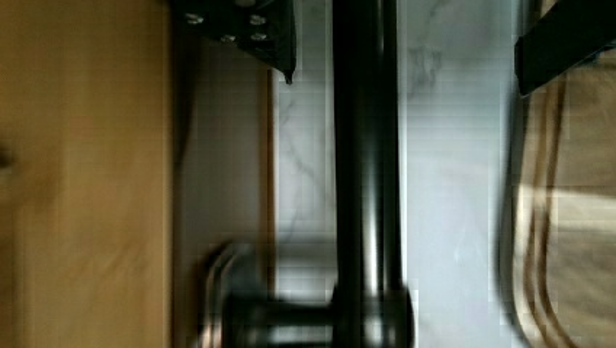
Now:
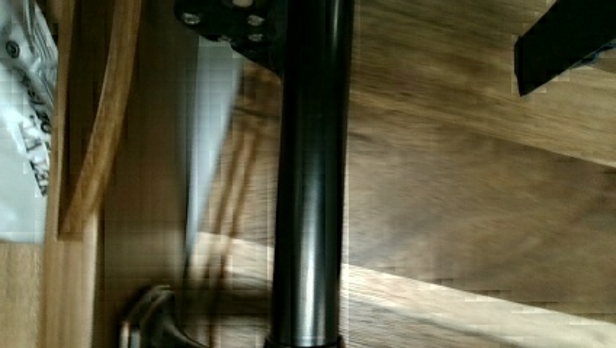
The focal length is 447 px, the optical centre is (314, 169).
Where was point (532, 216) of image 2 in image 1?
out of view
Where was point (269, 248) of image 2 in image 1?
[588, 197]
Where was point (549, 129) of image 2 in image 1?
out of view
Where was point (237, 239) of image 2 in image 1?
[554, 191]
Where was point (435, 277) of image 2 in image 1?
out of view
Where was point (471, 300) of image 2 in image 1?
out of view
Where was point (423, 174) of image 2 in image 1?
out of view
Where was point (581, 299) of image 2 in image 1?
out of view
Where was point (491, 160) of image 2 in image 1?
out of view
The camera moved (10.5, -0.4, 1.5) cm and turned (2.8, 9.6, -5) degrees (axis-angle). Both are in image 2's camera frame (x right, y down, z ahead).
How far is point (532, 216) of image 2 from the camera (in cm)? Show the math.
Match in image 1: out of view, so can't triangulate
Depth by eye: about 21.1 cm
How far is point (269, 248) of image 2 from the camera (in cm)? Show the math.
Match in image 1: (588, 197)
Lens distortion: small
Corrected for the turn = (588, 197) rotated by (-2.8, -9.6, 5) degrees = (491, 235)
Shift in x = 491 - 269 = 222 px
Pixels from centre = 491 - 314 = 177 px
Depth = (focal length * move right - pixels from centre * move ahead) / shift = (447 * 10.5 - 177 * 1.5) / 222 = (4693.5 - 265.5) / 222 = 4428 / 222 = 19.9 cm
